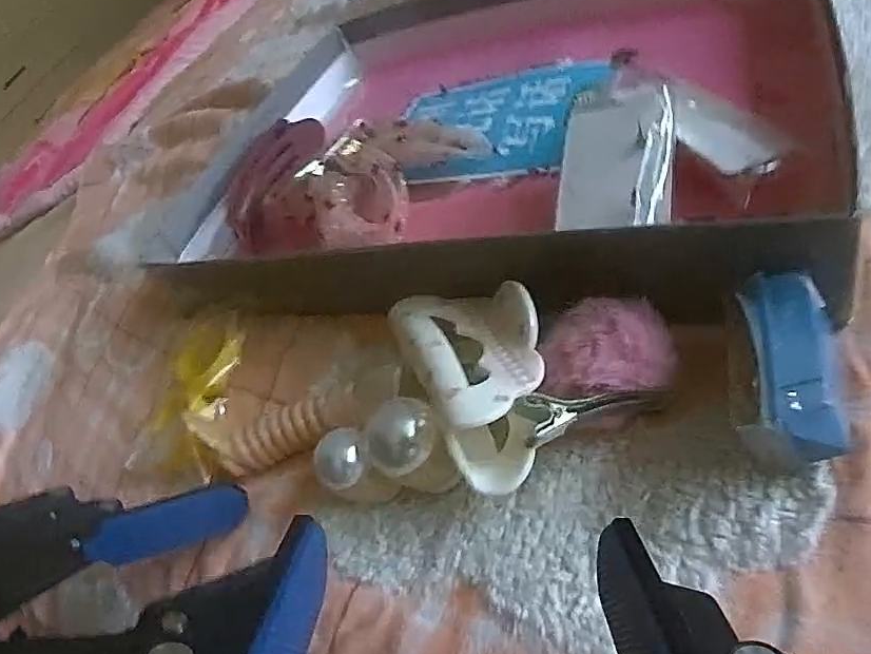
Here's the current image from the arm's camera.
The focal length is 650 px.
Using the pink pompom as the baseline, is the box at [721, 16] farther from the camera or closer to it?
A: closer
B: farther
B
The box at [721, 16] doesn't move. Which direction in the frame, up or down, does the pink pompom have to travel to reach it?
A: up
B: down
A
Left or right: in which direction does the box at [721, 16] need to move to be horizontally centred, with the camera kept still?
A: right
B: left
B
